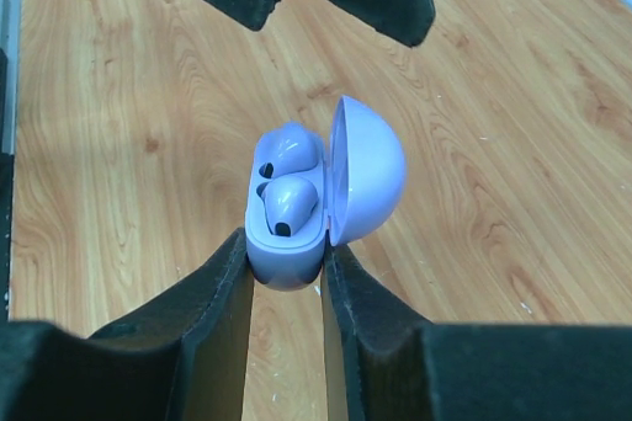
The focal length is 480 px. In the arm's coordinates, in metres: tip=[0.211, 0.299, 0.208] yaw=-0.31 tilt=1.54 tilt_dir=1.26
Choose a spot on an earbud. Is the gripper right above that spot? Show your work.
Earbud: pixel (290, 197)
Going straight down, the gripper lands at: (288, 241)
Error right in the picture ~ 0.000 m
Error up in the picture ~ -0.009 m (as if seen from straight overhead; perspective puts the point's pixel above the landing spot)
Picture right, in the arm's axes = (cos(yaw), sin(yaw)) = (cos(-0.31), sin(-0.31)) = (0.952, -0.305)
Picture up, in the arm's axes = (-sin(yaw), cos(yaw)) = (0.305, 0.952)
Move = error right * picture right + error up * picture up = 0.000 * (0.952, -0.305) + (-0.009) * (0.305, 0.952) = (-0.003, -0.009) m
Goal = tip + move = (0.211, 0.299) + (-0.003, -0.009) = (0.208, 0.290) m
Distance to move = sqrt((-0.003)**2 + (-0.009)**2) = 0.009 m
Lined up (within 0.02 m)? 0.009 < 0.02, so yes
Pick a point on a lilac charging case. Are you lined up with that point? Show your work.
Lilac charging case: pixel (357, 176)
Going straight down, the gripper lands at: (288, 241)
Error right in the picture ~ 0.014 m
Error up in the picture ~ -0.009 m (as if seen from straight overhead; perspective puts the point's pixel above the landing spot)
Picture right, in the arm's axes = (cos(yaw), sin(yaw)) = (cos(-0.31), sin(-0.31)) = (0.952, -0.305)
Picture up, in the arm's axes = (-sin(yaw), cos(yaw)) = (0.305, 0.952)
Move = error right * picture right + error up * picture up = 0.014 * (0.952, -0.305) + (-0.009) * (0.305, 0.952) = (0.011, -0.013) m
Goal = tip + move = (0.211, 0.299) + (0.011, -0.013) = (0.222, 0.286) m
Distance to move = sqrt(0.011**2 + (-0.013)**2) = 0.017 m
Lined up (within 0.02 m)? 0.017 < 0.02, so yes
